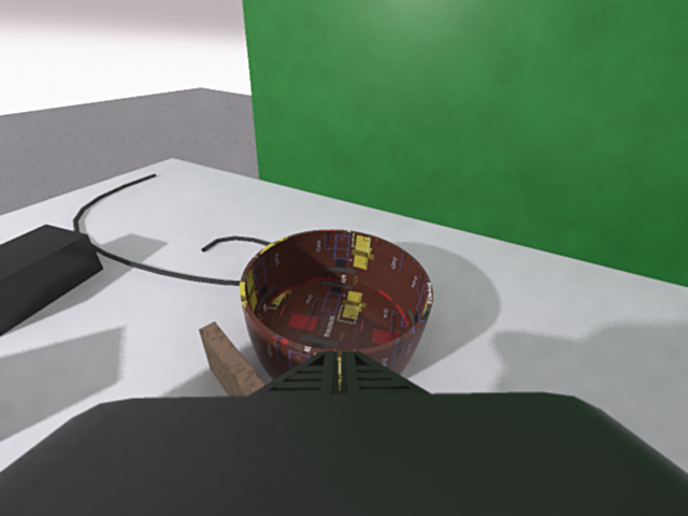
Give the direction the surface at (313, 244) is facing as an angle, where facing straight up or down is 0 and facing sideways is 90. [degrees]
89
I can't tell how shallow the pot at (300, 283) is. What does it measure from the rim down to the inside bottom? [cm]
4
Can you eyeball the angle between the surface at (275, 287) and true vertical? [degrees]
8
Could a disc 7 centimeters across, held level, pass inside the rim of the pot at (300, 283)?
Yes.
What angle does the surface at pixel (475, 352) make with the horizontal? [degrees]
0
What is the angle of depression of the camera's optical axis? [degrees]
35
